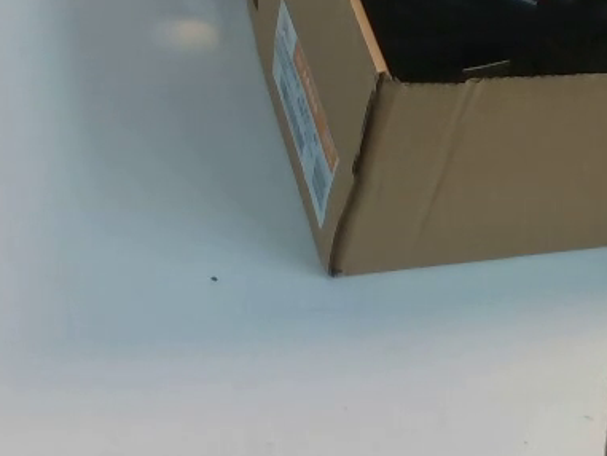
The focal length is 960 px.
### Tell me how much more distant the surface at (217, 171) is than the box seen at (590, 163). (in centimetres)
Roughly 6.8 cm farther from the camera.

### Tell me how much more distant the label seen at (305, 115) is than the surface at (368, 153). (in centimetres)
Roughly 7.1 cm farther from the camera.

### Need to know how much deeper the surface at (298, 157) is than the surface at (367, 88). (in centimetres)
Roughly 10.5 cm farther from the camera.

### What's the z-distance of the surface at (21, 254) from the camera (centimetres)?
About 43.7 cm from the camera.

